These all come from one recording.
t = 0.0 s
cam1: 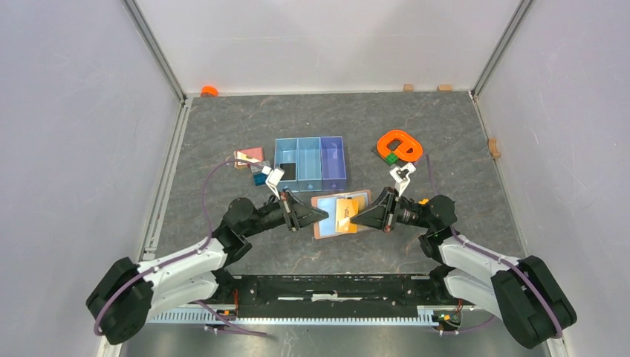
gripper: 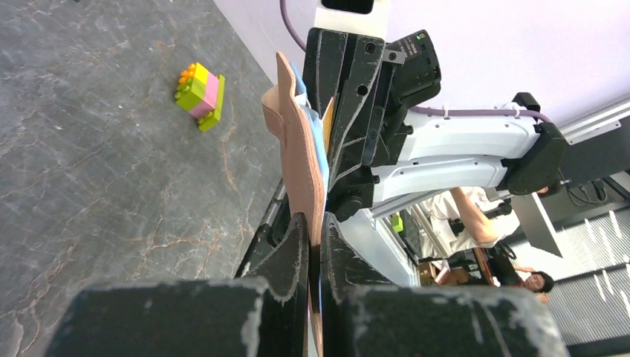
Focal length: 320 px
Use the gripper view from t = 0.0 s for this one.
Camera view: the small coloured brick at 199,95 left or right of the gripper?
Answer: Left.
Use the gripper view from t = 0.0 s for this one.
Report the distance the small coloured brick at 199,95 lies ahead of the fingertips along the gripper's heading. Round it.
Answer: About 26 cm.
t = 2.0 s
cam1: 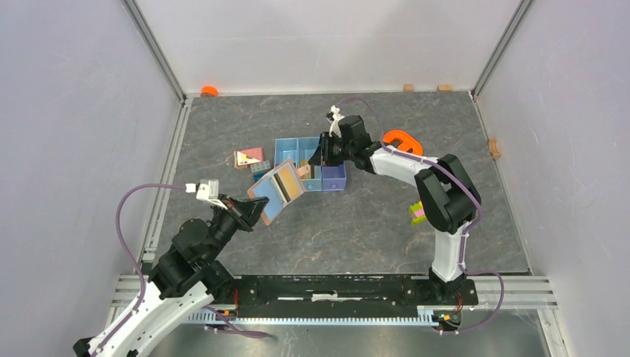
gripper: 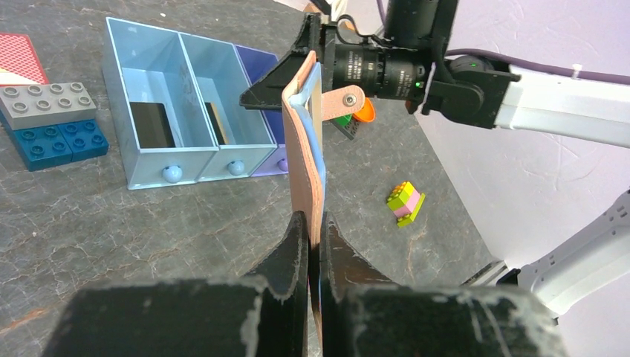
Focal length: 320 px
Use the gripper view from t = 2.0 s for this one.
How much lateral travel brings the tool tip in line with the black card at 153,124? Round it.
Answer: 19 cm left.
